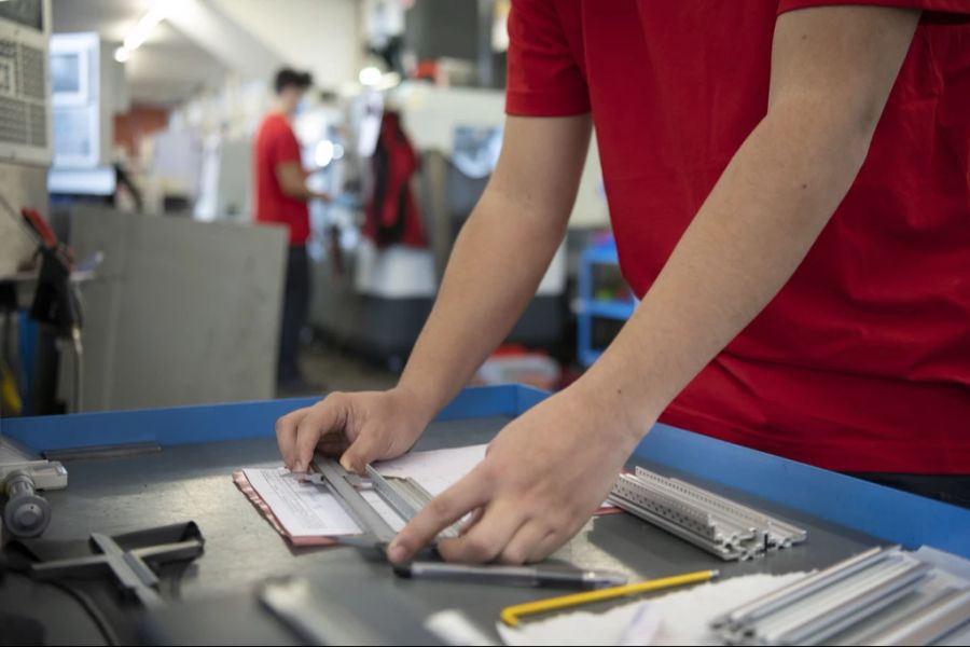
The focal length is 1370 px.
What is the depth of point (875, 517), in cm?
96.9
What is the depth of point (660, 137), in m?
1.20
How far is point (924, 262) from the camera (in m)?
1.07
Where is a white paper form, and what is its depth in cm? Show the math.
Position in the image: (327, 508)
Opposite edges: (271, 508), (484, 456)
Apparent span = sqrt((484 - 271)**2 + (508 - 456)**2) = 219 px
True span ~ 16.7 cm
Distance from the camera = focal length * true span / apparent span = 1370 * 16.7 / 219 = 104.5 cm
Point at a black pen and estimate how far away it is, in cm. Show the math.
Position in the image: (513, 575)
Opposite edges: (395, 568), (625, 581)
Apparent span = sqrt((625 - 395)**2 + (581 - 568)**2) = 230 px
True span ~ 14.5 cm
Distance from the camera = focal length * true span / apparent span = 1370 * 14.5 / 230 = 86.4 cm
